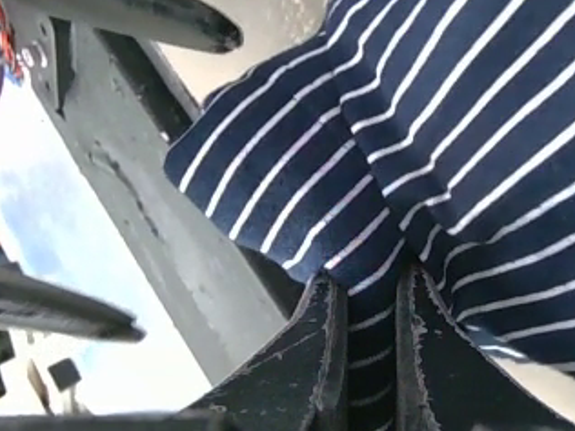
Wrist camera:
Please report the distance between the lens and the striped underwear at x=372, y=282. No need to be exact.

Looks like 13 cm.

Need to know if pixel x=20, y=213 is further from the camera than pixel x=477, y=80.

Yes.

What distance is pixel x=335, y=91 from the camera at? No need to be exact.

Estimated at 14 cm.

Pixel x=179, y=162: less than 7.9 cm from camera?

No.

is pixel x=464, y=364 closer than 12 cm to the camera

Yes.

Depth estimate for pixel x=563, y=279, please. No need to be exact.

Somewhere near 11 cm.

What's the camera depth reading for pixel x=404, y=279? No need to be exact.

13 cm from the camera.

